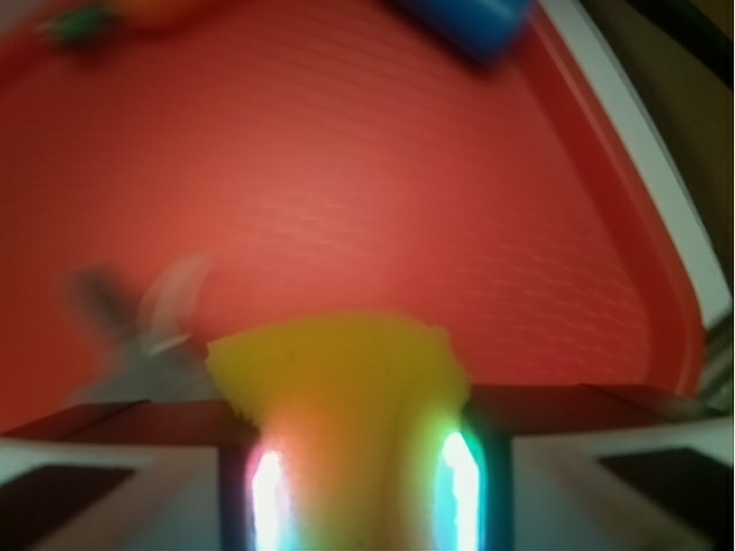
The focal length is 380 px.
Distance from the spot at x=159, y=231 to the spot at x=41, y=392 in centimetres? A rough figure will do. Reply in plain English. The vector from the spot at x=41, y=392 to the spot at x=159, y=231 has a length of 9 cm.
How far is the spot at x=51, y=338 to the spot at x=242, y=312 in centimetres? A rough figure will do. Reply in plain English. The Euclidean distance from the spot at x=51, y=338 to the spot at x=242, y=312 measures 9 cm.
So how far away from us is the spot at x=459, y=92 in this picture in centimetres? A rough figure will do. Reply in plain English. The spot at x=459, y=92 lies at roughly 19 cm from the camera.
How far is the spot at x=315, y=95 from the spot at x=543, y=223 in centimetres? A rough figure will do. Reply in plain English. The distance from the spot at x=315, y=95 to the spot at x=543, y=223 is 13 cm.
